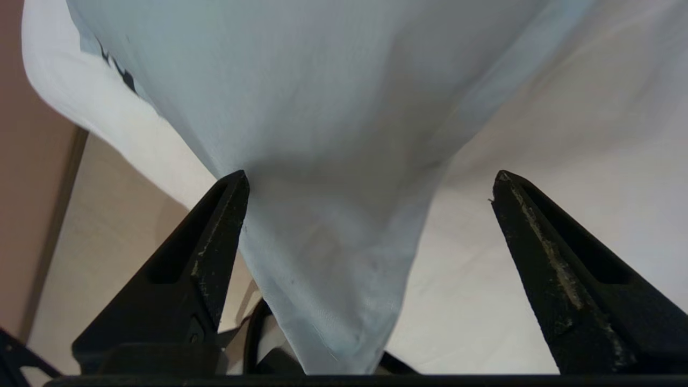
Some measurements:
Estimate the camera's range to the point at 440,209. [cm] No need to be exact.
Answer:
22 centimetres
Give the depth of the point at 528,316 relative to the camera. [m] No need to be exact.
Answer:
0.21 metres
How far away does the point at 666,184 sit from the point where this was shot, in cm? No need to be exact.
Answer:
18 centimetres
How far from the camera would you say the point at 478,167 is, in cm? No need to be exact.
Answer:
21 centimetres
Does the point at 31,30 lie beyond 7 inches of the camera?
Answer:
Yes
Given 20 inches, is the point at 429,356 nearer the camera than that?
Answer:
Yes
